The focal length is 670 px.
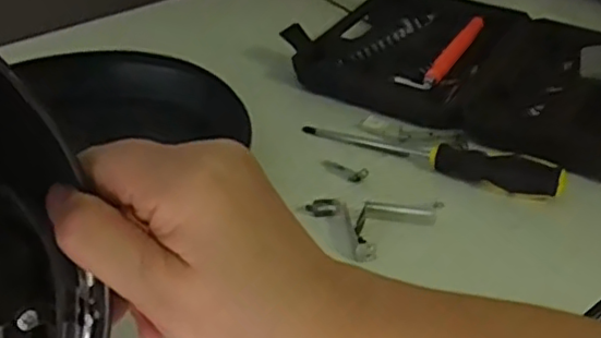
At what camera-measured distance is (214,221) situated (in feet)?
0.689

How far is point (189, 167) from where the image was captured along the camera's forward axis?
0.212 m

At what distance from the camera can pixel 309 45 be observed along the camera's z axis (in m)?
0.637

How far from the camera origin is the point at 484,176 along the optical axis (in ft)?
1.685

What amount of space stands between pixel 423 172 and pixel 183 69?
0.216 m

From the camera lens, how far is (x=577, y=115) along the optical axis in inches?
22.47

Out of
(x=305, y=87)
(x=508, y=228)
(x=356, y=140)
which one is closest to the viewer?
(x=508, y=228)

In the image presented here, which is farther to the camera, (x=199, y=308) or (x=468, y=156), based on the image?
(x=468, y=156)

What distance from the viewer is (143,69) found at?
588 millimetres

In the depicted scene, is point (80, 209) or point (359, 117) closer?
point (80, 209)

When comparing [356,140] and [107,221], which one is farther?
[356,140]

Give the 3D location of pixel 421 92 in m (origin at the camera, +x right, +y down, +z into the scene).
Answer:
(0.107, -0.067, 0.585)

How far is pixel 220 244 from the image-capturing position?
0.210 meters

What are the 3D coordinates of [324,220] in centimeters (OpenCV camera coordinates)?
(1.9, 3.9, 49.9)

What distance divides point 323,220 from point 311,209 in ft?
0.040

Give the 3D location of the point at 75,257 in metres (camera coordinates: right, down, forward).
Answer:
(-0.068, 0.028, 0.217)

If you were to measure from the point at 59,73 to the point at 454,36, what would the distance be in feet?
1.240

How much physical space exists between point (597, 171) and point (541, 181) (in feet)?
0.226

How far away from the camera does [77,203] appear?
222mm

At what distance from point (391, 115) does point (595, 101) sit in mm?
190

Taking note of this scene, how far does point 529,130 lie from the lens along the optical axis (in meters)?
0.565

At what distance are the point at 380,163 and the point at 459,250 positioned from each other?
0.109 metres

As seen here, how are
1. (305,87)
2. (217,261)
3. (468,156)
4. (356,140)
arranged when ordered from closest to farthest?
(217,261) < (468,156) < (356,140) < (305,87)
